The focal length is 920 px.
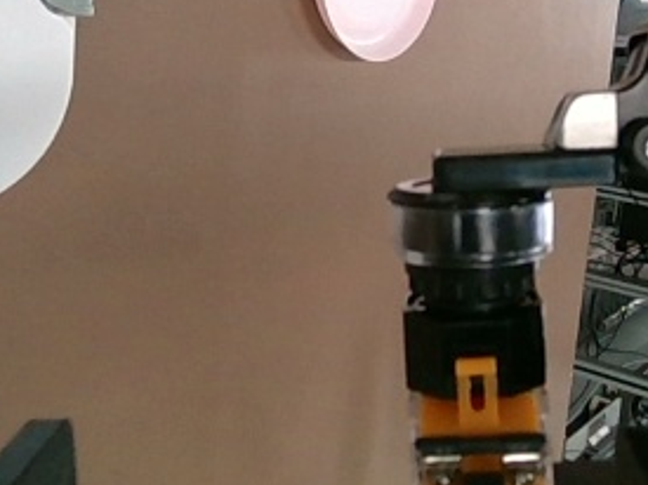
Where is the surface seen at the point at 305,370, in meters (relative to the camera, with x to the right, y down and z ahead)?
(-0.016, 0.118, 0.881)

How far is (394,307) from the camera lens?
38.43 inches

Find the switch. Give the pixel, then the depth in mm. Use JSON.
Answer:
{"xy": [474, 354], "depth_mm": 190}

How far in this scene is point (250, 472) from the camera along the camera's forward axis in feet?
2.796

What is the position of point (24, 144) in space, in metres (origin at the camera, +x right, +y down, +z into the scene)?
(-0.134, -0.045, 0.421)

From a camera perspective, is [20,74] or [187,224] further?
[187,224]

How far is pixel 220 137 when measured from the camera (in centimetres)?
72.6

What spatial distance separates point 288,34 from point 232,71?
0.071 m

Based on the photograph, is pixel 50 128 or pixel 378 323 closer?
pixel 50 128

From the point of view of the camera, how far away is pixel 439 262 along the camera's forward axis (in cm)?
19.1

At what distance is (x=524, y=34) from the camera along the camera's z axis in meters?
1.072

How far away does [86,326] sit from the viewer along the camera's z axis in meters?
0.668

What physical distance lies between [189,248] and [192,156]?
73 mm

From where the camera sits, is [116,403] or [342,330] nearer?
[116,403]

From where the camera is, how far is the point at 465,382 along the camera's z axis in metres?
0.192

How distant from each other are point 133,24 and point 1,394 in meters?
0.260

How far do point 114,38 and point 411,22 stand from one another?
1.105 feet

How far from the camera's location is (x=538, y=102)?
45.01 inches
